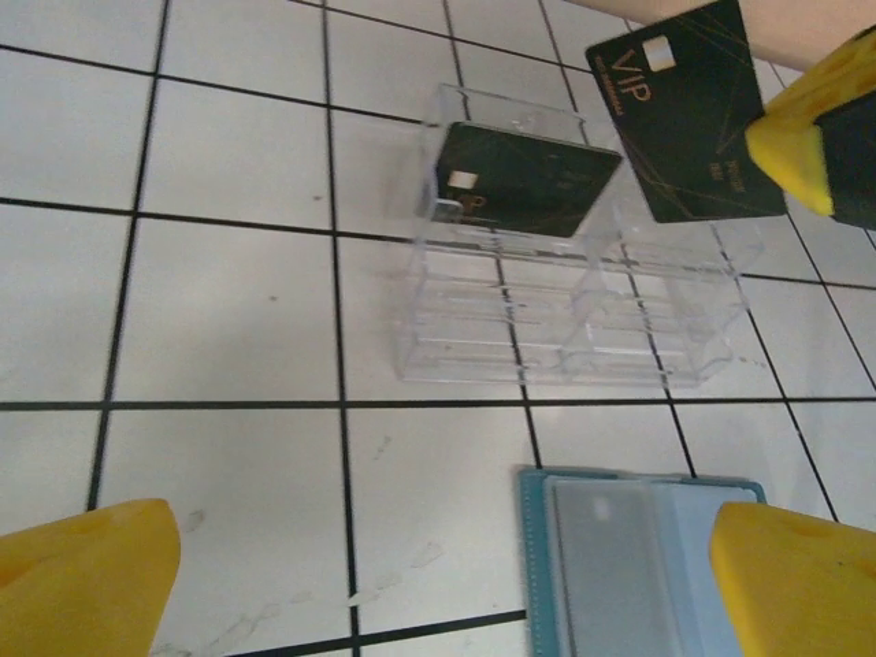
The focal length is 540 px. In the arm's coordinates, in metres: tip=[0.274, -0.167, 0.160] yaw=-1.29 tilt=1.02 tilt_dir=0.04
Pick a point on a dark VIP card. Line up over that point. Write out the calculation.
Dark VIP card: at (676, 81)
Spot straight below the gripper: (307, 590)
Error right in the picture ≈ 0.086 m
Error up in the picture ≈ 0.152 m
Picture right, in the arm's axes = (cos(yaw), sin(yaw)) = (cos(-1.29), sin(-1.29)) = (0.277, -0.961)
Picture up, in the arm's axes = (-sin(yaw), cos(yaw)) = (0.961, 0.277)
Move = error right * picture right + error up * picture up = 0.086 * (0.277, -0.961) + 0.152 * (0.961, 0.277) = (0.170, -0.041) m
Goal = tip + move = (0.274, -0.167) + (0.170, -0.041) = (0.444, -0.208) m
Length of the move = sqrt(0.170^2 + (-0.041)^2) = 0.175 m
Lined up before the move (within 0.02 m)? 0.175 >= 0.02, so no
